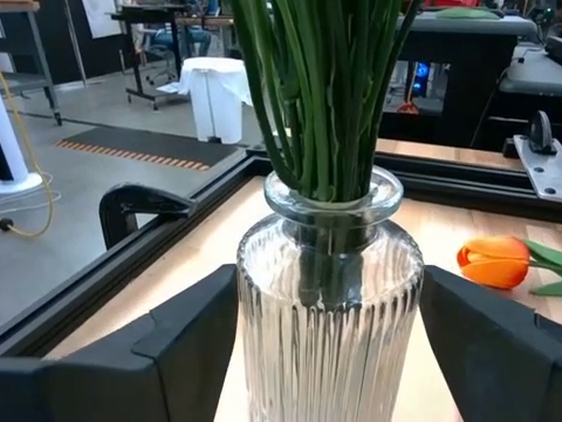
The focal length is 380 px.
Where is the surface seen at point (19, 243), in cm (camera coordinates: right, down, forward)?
(-125.9, 15.6, 185.8)

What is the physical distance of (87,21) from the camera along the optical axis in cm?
453.6

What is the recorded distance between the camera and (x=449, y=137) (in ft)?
2.184

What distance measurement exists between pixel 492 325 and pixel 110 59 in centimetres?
575.3

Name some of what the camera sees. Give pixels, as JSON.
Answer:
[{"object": "ribbed glass vase", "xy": [327, 292]}]

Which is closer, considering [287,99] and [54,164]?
[287,99]

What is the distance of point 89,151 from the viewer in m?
2.934

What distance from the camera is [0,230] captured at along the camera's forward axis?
1.967 metres

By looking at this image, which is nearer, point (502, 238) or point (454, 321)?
point (454, 321)

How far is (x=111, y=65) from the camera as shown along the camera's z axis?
5.020 meters

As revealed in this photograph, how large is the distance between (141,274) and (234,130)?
2.823 metres

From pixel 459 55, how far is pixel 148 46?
15.476ft

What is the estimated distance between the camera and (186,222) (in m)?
0.317

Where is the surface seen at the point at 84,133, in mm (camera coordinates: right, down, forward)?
(-1691, -672, 3330)

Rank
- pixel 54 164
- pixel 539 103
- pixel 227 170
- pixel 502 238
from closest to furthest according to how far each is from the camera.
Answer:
pixel 502 238
pixel 227 170
pixel 539 103
pixel 54 164

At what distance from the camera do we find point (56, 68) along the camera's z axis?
4.302 metres

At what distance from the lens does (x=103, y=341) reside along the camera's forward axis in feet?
0.210

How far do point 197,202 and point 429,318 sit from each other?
0.251m
